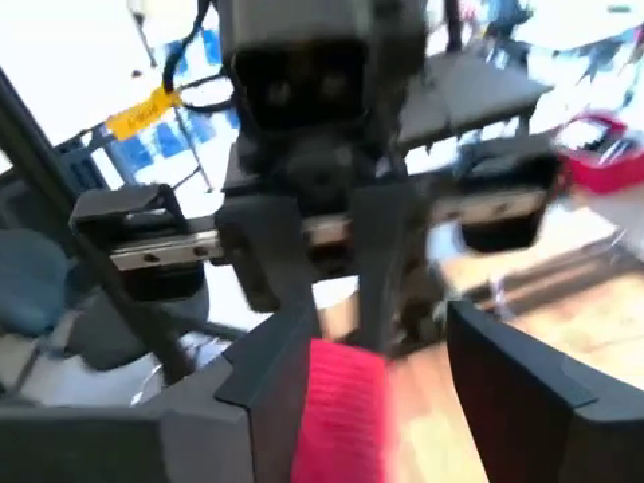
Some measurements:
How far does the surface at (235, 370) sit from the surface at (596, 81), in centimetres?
Somewhere around 384.7cm.
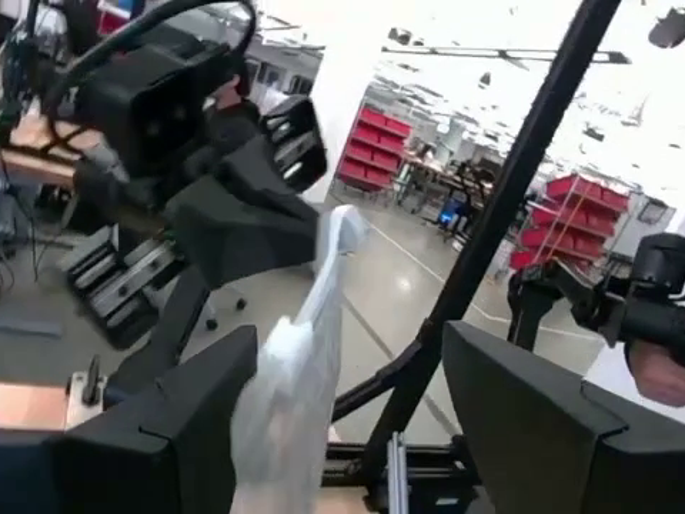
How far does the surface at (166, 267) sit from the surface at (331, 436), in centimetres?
Somewhere around 64.7cm.
